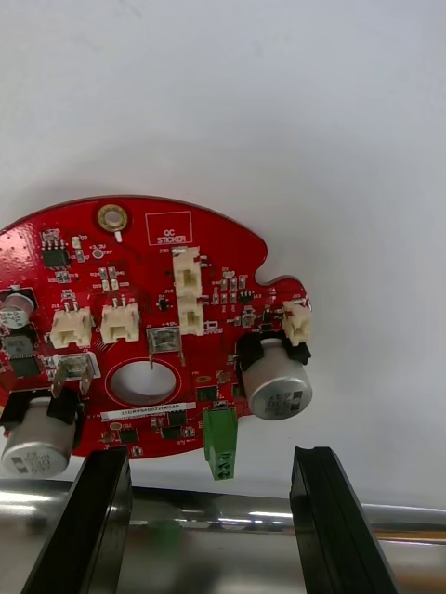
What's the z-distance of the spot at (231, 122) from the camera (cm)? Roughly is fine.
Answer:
8 centimeters
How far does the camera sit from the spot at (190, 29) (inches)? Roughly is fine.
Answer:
3 inches
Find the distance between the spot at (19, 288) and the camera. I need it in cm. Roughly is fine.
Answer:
8 centimeters
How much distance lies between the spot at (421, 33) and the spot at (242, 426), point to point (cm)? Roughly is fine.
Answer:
12 centimeters
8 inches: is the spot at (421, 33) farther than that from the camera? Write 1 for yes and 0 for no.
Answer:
0
